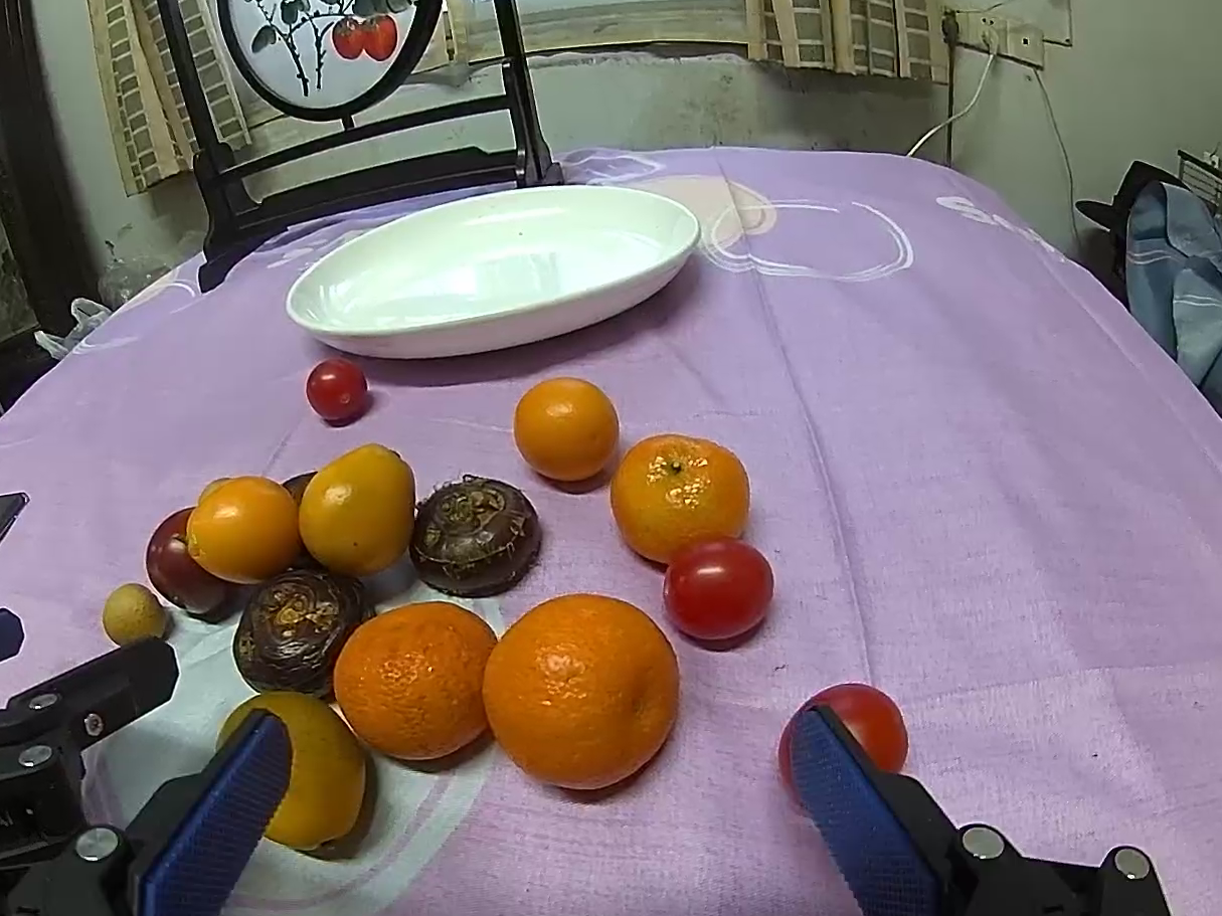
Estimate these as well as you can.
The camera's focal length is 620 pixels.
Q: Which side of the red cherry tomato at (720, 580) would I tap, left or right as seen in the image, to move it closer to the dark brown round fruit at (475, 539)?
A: Right
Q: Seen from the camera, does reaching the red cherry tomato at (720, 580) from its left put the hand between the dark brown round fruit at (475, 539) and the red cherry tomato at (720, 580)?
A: Yes
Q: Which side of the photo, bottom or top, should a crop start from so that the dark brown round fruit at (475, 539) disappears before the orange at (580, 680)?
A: Top
